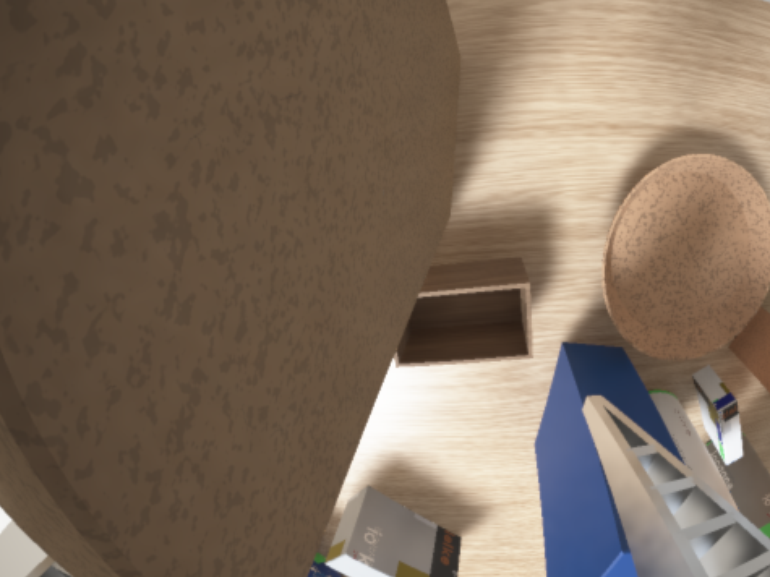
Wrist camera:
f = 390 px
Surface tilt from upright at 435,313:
90°
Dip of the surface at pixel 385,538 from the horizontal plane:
90°
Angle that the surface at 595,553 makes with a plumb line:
0°
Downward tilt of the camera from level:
64°
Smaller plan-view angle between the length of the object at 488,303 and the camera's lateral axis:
11°
